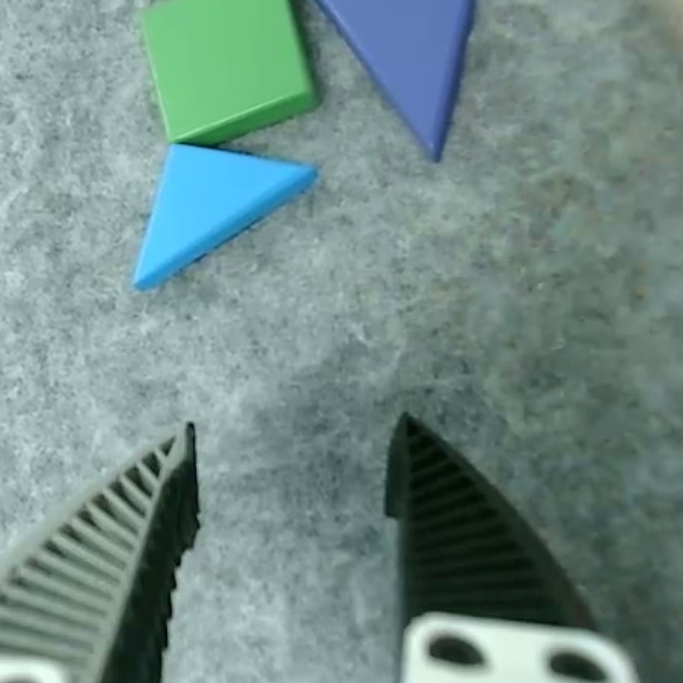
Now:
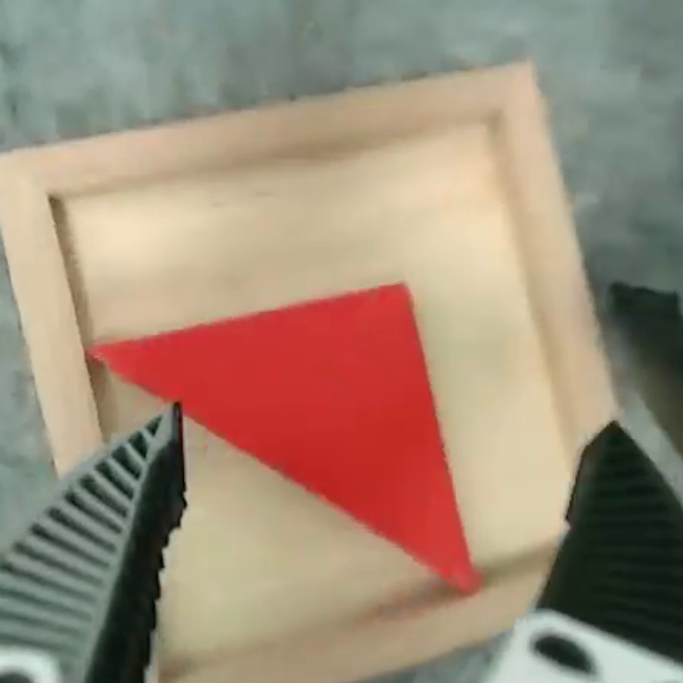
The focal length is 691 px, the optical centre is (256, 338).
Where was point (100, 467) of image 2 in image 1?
on the gripper
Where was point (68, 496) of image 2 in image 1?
on the gripper
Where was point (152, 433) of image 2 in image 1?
on the gripper
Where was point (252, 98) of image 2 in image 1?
out of view
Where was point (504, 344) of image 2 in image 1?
out of view
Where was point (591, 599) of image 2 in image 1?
on the gripper
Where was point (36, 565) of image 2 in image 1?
on the gripper
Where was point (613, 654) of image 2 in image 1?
on the gripper
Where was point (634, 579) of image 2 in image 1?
on the gripper
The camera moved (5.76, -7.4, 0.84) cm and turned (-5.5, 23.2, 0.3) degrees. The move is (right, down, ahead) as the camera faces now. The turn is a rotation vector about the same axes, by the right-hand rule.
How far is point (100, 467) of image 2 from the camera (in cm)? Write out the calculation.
Match in image 1: it moves with the camera, so can't triangulate
Estimated depth ≈ 10.6 cm
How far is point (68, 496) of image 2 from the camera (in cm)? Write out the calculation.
Match in image 1: it moves with the camera, so can't triangulate
Estimated depth ≈ 10.0 cm
